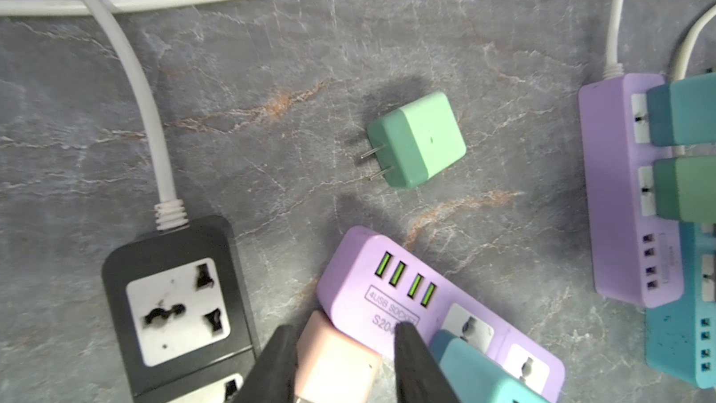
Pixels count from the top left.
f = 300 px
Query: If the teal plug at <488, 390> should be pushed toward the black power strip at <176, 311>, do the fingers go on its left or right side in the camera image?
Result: right
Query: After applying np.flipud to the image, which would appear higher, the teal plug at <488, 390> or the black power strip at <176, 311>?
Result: the teal plug
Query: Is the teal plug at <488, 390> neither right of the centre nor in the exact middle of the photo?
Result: no
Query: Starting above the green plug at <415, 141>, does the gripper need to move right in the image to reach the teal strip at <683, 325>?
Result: yes
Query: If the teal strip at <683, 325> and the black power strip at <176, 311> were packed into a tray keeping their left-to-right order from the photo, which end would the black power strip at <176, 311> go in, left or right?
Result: left
